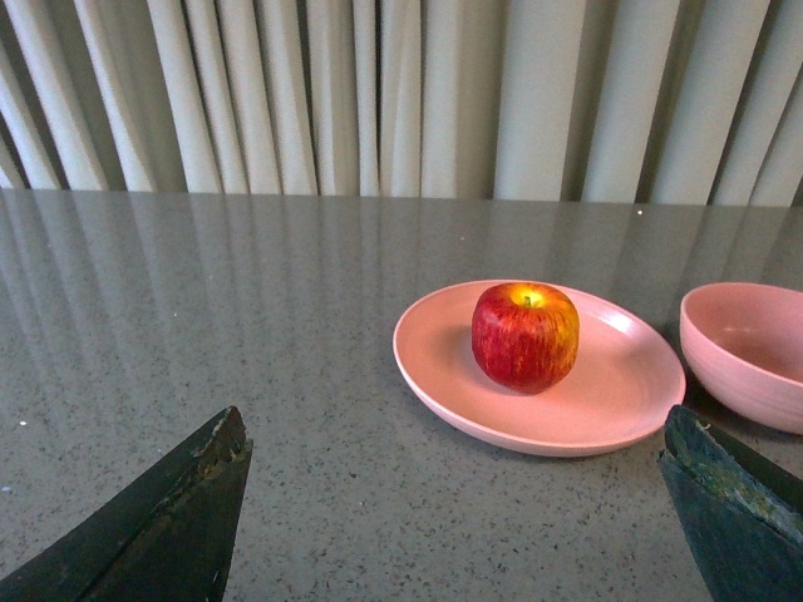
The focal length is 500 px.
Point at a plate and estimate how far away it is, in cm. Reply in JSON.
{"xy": [552, 420], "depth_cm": 31.5}
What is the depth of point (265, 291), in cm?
46.9
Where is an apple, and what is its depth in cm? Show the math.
Pixel: (526, 335)
Endpoints: (525, 282), (525, 394)
Size in pixels = 394 - 282 = 112 px
True size ≈ 7.4 cm
Distance from the camera = focal length * true size / size in pixels = 500 * 7.4 / 112 = 33.0 cm
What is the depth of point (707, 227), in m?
0.645
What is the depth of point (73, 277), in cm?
48.9
